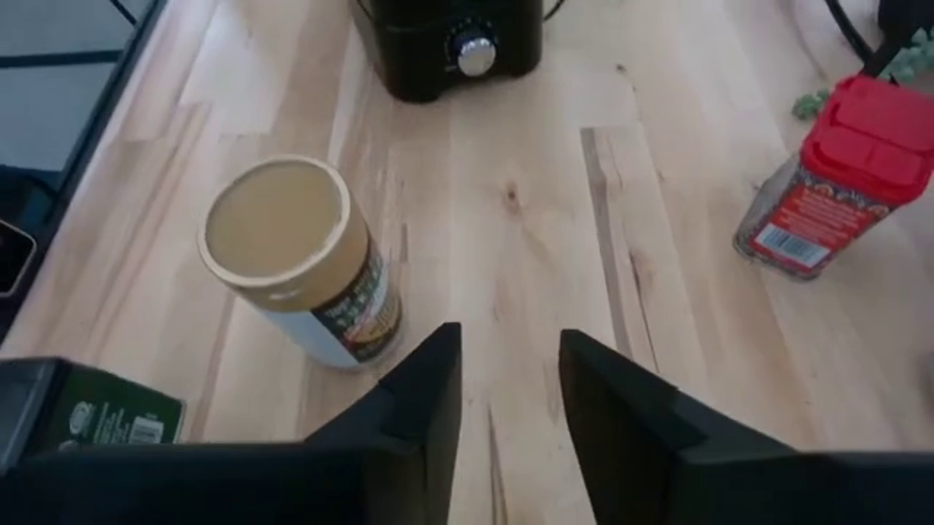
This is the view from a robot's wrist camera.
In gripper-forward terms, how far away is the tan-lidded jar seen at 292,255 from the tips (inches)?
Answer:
About 2.7 in, forward only.
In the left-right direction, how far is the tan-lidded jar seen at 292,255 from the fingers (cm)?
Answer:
Just about 7.6 cm to the left.
